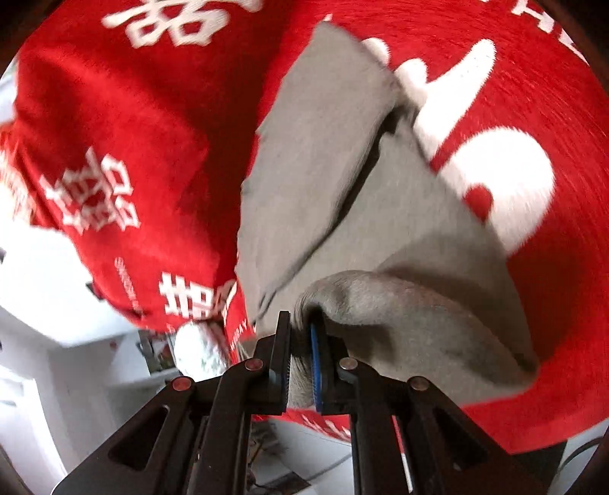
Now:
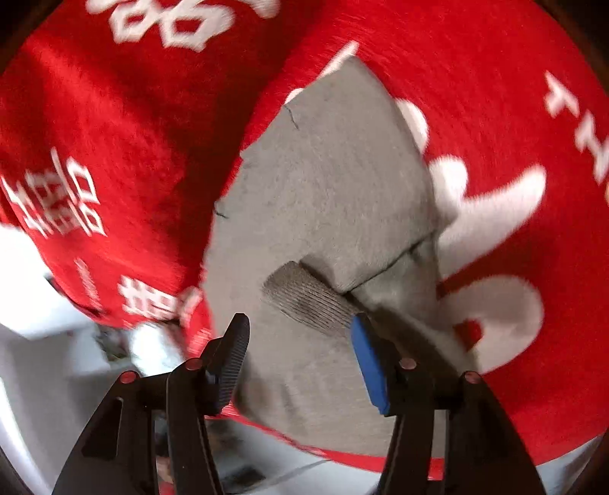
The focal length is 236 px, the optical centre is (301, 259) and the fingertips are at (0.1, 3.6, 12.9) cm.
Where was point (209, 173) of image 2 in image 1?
[231, 152]
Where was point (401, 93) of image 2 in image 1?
[365, 35]
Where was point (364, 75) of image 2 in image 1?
[336, 32]
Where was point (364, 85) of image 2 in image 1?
[337, 38]
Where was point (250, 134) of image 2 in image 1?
[263, 112]
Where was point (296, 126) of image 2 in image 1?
[293, 97]
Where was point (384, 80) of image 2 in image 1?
[352, 31]
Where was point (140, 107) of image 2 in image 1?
[161, 98]
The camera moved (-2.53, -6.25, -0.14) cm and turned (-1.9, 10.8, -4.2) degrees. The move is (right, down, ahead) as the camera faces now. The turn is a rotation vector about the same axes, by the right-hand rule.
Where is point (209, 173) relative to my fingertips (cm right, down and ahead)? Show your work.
Match in image 1: (231, 152)
Lens distortion: too large to triangulate
Depth ≈ 29.7 cm
Right of the camera ≈ -12.9 cm
Down from the camera ≈ -12.1 cm
Offset = (right, down, depth) − fingertips = (-12.9, -12.1, 29.7) − (0.1, 3.6, 12.9) = (-13.0, -15.7, 16.8) cm
Between the fingers? no
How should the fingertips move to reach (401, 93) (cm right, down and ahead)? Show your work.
Match in image 1: (365, 35)
Lens distortion: too large to triangulate
Depth ≈ 11.4 cm
Right of the camera ≈ 6.5 cm
Down from the camera ≈ -10.7 cm
Offset = (right, down, depth) − fingertips = (6.5, -10.7, 11.4) − (0.1, 3.6, 12.9) = (6.4, -14.3, -1.5) cm
Between the fingers? no
